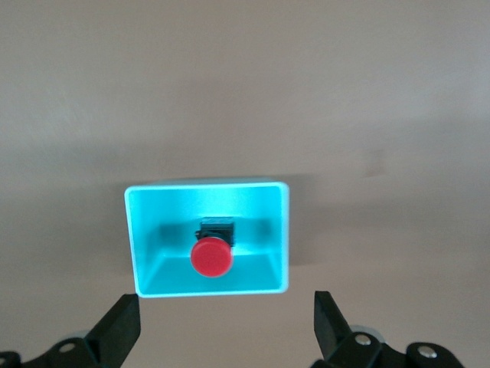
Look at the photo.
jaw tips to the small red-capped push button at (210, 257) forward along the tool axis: 99 mm
